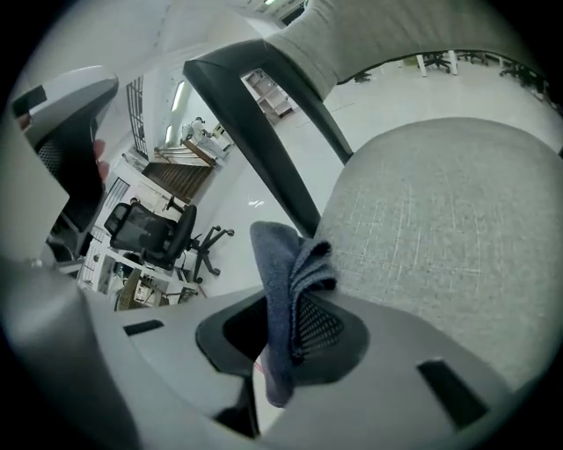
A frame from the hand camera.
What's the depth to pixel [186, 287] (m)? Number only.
1.14
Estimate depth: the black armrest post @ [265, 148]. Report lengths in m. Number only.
0.10
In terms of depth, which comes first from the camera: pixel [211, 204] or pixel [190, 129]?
pixel [211, 204]
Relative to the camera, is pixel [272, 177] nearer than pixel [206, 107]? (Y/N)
Y
